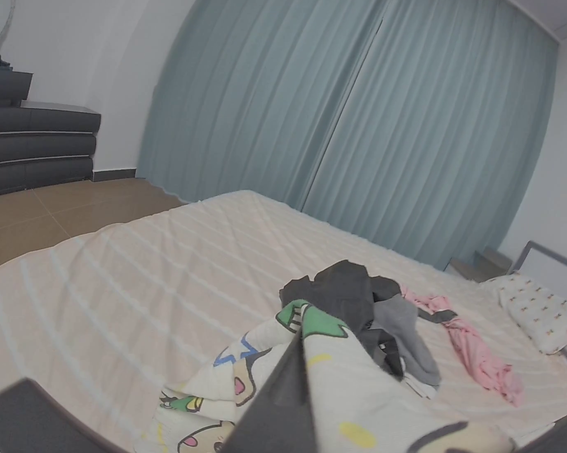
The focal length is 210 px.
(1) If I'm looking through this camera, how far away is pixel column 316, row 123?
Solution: 1.38 metres
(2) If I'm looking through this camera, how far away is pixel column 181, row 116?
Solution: 1.64 metres
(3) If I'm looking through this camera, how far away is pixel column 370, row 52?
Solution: 1.13 metres
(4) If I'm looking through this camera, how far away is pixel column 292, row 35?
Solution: 1.24 metres
